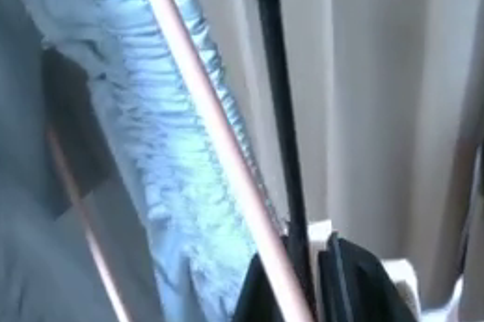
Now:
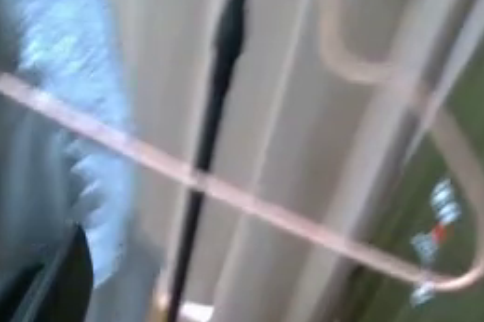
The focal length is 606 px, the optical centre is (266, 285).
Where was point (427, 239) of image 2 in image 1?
out of view
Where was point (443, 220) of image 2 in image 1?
out of view
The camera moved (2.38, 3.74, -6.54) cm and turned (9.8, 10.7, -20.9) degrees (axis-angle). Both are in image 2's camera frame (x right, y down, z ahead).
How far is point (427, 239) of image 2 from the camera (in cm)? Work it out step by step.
In image 1: out of view, so can't triangulate
Depth by eye: about 55.2 cm
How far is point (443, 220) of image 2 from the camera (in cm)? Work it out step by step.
In image 1: out of view, so can't triangulate
Depth by eye: about 51.7 cm
